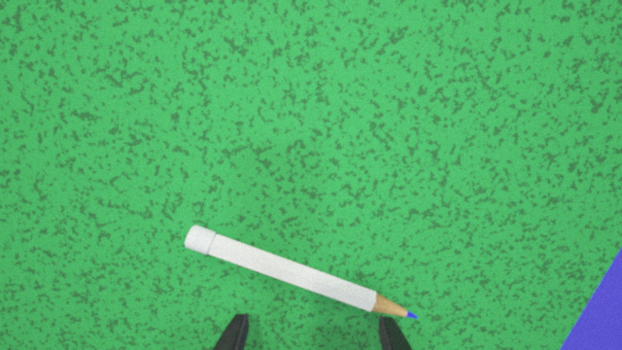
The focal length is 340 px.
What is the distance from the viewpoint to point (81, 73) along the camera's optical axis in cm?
14.5

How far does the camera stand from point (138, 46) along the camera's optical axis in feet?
0.465

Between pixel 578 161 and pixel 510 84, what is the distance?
0.049 m

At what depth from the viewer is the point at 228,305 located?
0.175 m

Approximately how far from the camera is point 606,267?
0.168 meters

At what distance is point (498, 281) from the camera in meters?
0.170

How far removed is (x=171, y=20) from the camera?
0.457 ft

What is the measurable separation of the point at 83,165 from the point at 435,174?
0.160 metres

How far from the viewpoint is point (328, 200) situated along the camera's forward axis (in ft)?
0.523

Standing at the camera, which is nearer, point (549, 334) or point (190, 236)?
point (190, 236)

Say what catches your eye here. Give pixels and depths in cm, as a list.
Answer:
- pencil [290,271]: 15.8 cm

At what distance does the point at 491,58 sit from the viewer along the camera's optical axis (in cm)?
14.2

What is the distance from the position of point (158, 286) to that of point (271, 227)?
66 millimetres

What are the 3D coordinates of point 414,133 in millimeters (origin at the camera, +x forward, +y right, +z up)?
(151, 45, 18)

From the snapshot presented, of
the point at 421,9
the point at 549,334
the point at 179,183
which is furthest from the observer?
the point at 549,334

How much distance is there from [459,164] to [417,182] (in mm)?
20

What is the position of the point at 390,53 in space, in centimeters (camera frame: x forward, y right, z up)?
(14.2, 3.3, 5.0)

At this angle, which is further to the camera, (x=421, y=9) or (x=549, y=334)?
(x=549, y=334)
